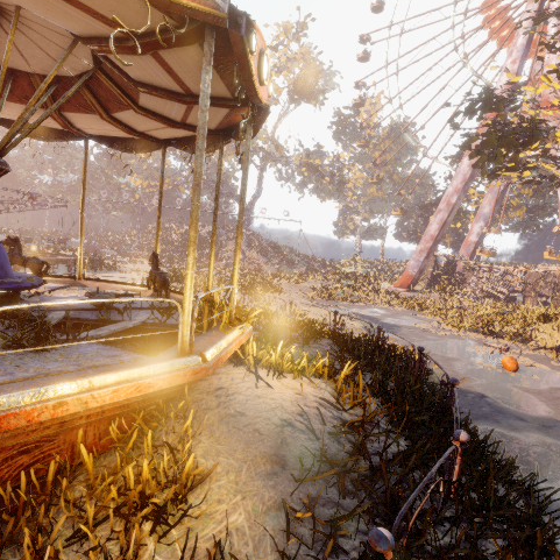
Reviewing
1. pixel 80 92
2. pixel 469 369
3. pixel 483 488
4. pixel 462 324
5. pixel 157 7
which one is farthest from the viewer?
pixel 462 324

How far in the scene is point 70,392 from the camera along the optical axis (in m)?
2.91

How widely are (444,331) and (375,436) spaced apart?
16.0 meters

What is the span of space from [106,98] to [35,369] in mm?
5214

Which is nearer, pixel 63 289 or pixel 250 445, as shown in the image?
pixel 250 445

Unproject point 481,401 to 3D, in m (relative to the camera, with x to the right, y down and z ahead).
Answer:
(4.90, 2.95, 8.85)

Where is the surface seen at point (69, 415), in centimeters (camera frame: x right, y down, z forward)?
(-171, 110, 304)

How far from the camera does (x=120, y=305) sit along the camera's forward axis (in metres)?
7.13

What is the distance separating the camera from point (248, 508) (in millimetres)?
3134

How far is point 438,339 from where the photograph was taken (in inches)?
627

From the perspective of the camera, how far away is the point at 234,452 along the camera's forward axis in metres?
3.66

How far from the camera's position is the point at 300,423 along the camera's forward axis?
3827mm

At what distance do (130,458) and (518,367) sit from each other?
1251cm

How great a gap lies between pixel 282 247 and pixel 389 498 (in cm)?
5222

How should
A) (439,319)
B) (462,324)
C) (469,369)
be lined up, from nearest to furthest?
(469,369), (462,324), (439,319)

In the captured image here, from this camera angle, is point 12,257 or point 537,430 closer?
point 537,430

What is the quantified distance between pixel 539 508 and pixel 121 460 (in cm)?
529

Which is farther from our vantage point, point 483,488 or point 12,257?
point 12,257

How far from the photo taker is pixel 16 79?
671cm

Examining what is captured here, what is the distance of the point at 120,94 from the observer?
6367 millimetres

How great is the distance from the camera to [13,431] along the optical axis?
2742 mm

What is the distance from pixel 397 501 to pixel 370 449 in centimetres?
67

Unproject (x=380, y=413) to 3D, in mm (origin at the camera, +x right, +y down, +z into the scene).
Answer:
(1257, 1678, 4581)
